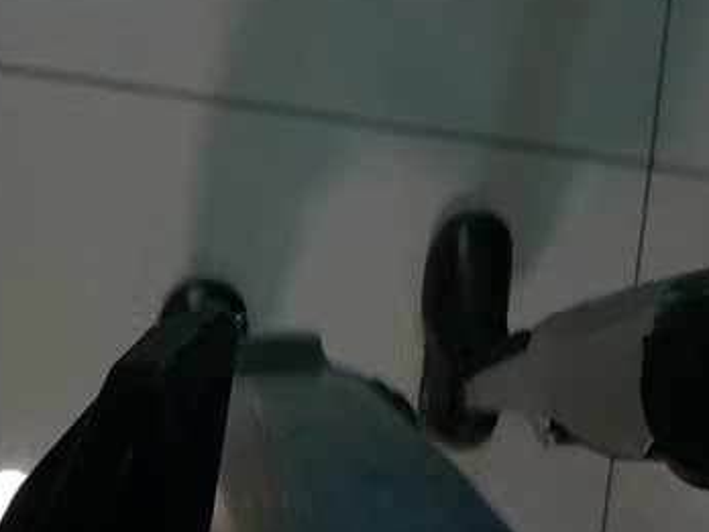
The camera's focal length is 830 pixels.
(1) For this image, determine the depth of the spot at <506, 227>.
Solution: Its depth is about 25.7 in.
(2) Where along the depth axis is the spot at <123, 469>, counting from the camera?
Solution: Depth: 3.1 in.
(3) what depth is the spot at <204, 172> at
Solution: 23.8 in, roughly.
